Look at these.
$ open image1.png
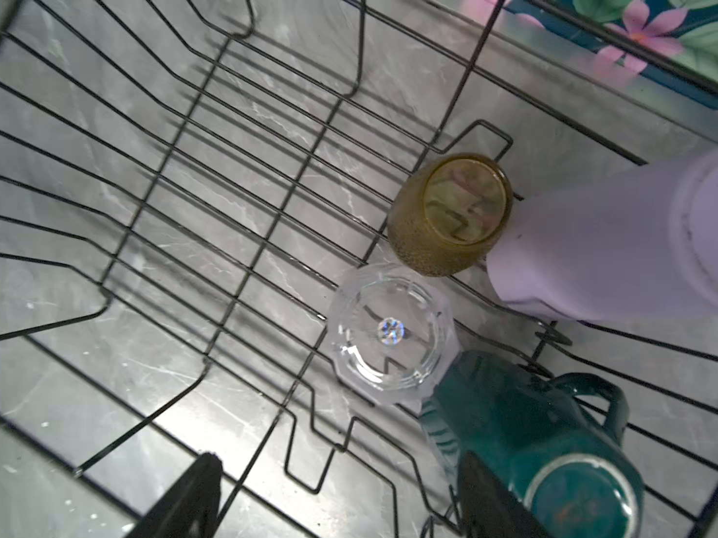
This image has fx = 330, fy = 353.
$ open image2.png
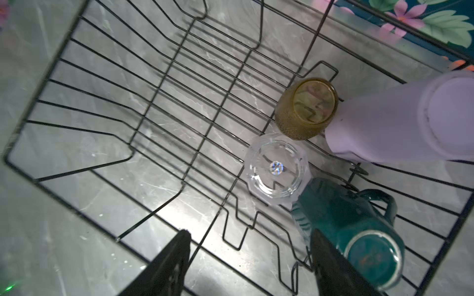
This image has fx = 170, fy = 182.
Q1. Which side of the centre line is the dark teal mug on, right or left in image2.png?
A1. right

